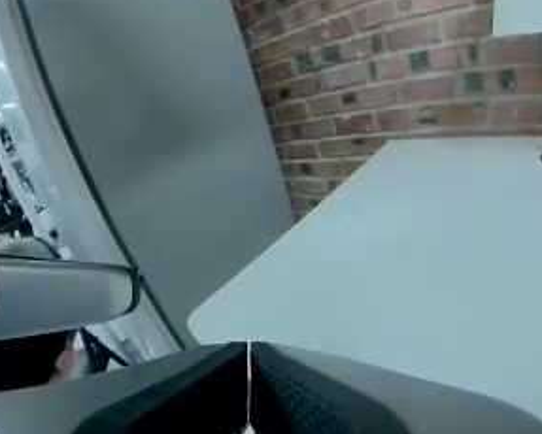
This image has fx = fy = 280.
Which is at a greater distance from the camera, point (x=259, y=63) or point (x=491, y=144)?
point (x=259, y=63)

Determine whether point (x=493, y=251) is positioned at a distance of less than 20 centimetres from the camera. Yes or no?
no

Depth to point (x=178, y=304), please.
59.1 centimetres

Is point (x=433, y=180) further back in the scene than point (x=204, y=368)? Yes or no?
yes

